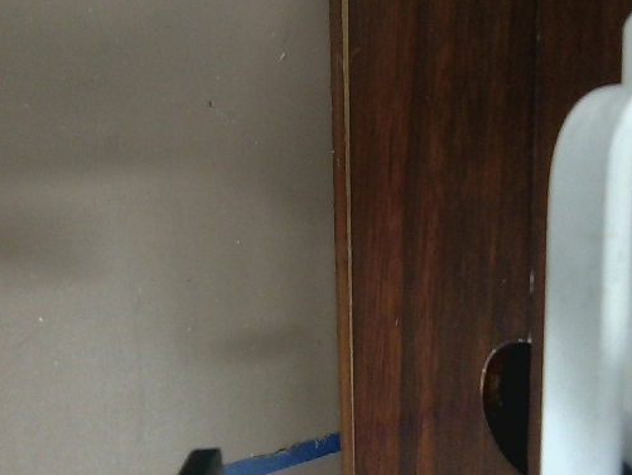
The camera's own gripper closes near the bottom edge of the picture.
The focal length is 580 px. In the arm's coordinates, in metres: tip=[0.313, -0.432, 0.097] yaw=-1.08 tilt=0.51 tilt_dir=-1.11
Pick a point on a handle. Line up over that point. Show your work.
Handle: pixel (580, 315)
Where the gripper would land: (267, 354)
Offset right in the picture ≈ -0.005 m (measured parallel to the ground, though from here the point appears right of the landing spot)
Offset up in the picture ≈ 0.052 m
Picture right, in the arm's axes = (cos(yaw), sin(yaw)) = (cos(-1.08), sin(-1.08)) = (0.471, -0.882)
Picture up, in the arm's axes = (-sin(yaw), cos(yaw)) = (0.882, 0.471)
Move = offset right × picture right + offset up × picture up = -0.005 × (0.471, -0.882) + 0.052 × (0.882, 0.471) = (0.044, 0.029) m
Target = tip + move = (0.313, -0.432) + (0.044, 0.029) = (0.357, -0.403) m
Length of the move = √(0.044² + 0.029²) = 0.053 m
Lined up to begin with (within 0.02 m)? 0.053 ≥ 0.02, so no
